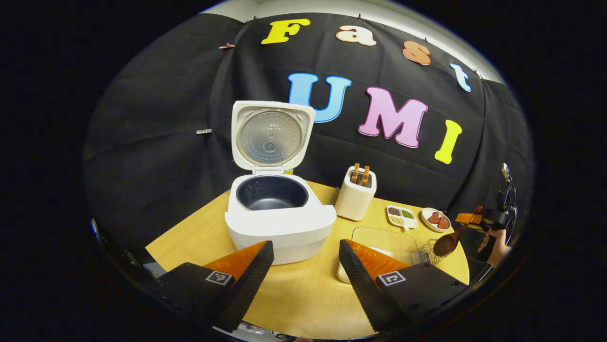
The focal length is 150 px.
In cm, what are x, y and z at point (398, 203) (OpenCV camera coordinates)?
(49.8, 17.4, 68.6)

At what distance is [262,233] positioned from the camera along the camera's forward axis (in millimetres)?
233

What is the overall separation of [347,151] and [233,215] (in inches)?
24.92

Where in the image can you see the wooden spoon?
[447,242]

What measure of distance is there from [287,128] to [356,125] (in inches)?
16.03

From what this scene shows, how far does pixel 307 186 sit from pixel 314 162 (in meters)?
0.353

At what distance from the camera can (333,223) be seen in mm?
285

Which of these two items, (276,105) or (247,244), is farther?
(276,105)

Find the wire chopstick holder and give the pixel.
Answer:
(427, 254)

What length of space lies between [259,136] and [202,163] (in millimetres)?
667

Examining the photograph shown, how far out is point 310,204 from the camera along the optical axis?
387 mm

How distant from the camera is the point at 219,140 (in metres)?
0.847

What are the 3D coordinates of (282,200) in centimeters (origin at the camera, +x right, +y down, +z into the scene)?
(-7.7, 10.6, 52.3)

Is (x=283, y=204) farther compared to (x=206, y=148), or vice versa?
(x=206, y=148)

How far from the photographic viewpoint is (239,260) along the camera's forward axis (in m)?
0.098

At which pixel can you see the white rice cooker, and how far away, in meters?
(280, 223), 0.258 meters

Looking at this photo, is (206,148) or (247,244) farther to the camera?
(206,148)

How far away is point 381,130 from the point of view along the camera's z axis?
653mm

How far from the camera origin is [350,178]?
544 mm

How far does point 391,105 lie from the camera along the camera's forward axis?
587 mm
